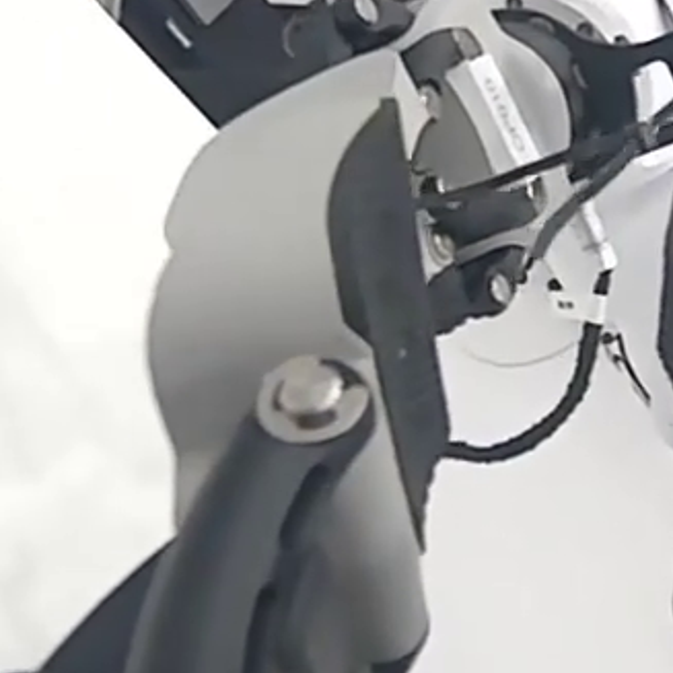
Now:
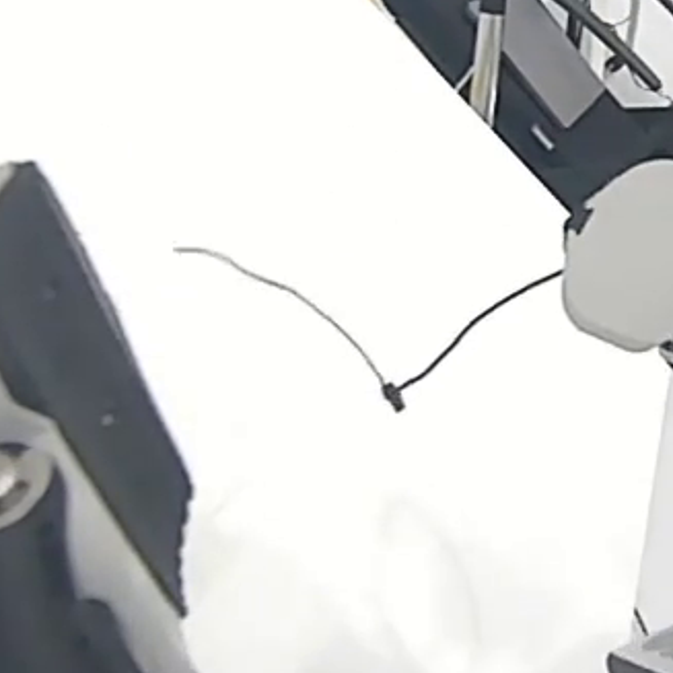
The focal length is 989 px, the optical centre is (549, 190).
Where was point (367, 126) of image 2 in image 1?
out of view
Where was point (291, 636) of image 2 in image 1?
out of view
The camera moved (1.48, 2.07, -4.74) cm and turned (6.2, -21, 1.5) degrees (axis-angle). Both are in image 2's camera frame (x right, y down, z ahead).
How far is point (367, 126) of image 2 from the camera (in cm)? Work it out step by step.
Match in image 1: out of view, so can't triangulate
Depth by eye ≈ 69.3 cm
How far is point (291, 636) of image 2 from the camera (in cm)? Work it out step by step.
Match in image 1: out of view, so can't triangulate
Depth by eye ≈ 38.3 cm
